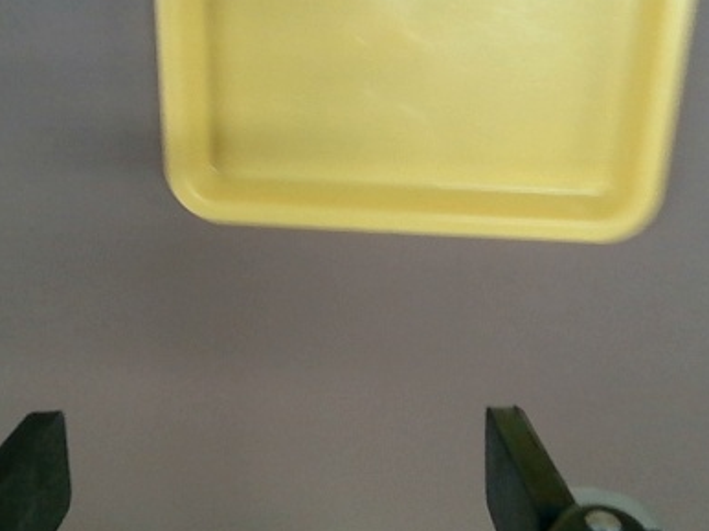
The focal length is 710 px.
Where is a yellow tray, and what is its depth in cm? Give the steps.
Position in the image: (423, 13)
Edge pixels: (159, 23), (689, 29)
Apparent size = √((689 - 159)² + (29 - 23)²) = 530 px
Physical size ≈ 33.2 cm
Depth = focal length · physical size / apparent size = 710 · 33.2 / 530 = 44.5 cm
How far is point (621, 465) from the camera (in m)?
0.562
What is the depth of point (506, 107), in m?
0.484
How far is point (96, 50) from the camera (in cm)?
50.4
